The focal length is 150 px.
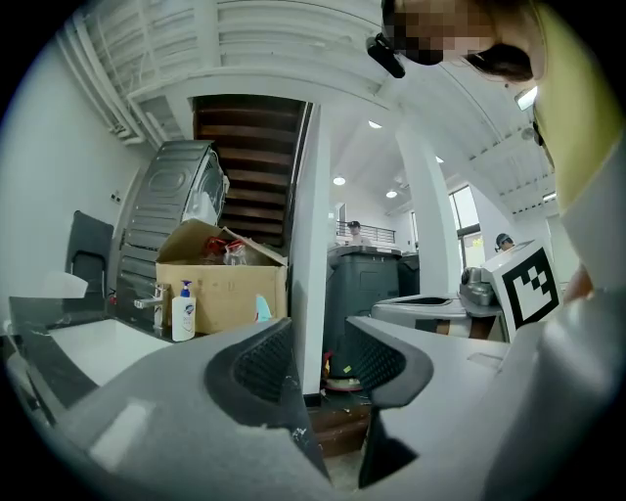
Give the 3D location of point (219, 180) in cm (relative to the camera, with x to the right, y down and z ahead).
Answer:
(-82.3, -59.1, 108.2)

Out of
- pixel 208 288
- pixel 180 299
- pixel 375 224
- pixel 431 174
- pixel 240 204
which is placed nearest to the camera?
pixel 180 299

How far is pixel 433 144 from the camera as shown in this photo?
4.148ft

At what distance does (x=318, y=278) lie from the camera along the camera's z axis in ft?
2.576

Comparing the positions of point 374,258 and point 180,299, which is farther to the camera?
point 374,258

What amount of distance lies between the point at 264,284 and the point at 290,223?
71.05 inches

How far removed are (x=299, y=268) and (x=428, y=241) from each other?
0.990 meters

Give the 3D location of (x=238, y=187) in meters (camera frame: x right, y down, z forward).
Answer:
(-1.053, -0.844, 1.811)

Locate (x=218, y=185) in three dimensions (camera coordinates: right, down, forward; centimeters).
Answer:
(-82.5, -54.4, 108.0)

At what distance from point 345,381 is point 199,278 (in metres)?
1.032

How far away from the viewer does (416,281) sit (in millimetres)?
1147

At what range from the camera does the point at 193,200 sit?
774 mm

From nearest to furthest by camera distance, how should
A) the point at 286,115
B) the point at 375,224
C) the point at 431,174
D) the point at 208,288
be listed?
the point at 208,288 < the point at 431,174 < the point at 286,115 < the point at 375,224

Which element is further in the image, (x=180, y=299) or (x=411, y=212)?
(x=411, y=212)

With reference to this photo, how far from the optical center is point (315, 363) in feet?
2.272

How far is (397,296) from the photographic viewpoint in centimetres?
100.2

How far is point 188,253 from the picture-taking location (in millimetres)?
646

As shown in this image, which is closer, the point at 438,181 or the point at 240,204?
the point at 438,181

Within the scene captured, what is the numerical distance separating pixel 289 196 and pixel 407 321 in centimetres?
196.0

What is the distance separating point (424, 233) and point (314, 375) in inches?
47.52

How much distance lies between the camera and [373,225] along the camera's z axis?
623.0 cm

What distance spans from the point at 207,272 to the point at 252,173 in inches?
65.68

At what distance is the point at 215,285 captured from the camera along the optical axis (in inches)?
17.72
